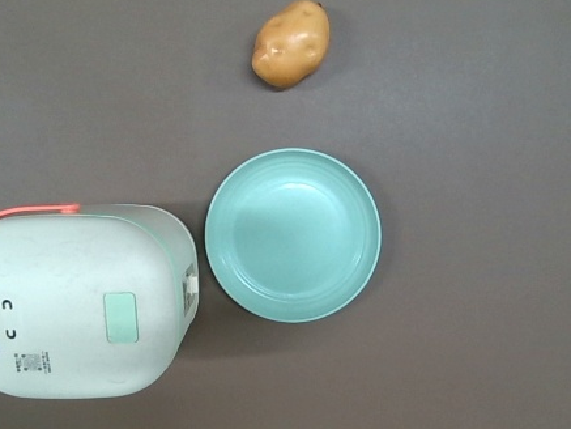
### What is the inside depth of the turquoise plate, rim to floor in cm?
1.5

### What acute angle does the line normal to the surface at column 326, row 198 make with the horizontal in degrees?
83

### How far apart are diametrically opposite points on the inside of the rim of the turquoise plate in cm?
18.5

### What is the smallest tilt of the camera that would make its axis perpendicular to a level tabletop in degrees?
6

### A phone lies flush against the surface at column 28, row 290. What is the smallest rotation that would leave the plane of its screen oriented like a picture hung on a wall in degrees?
88

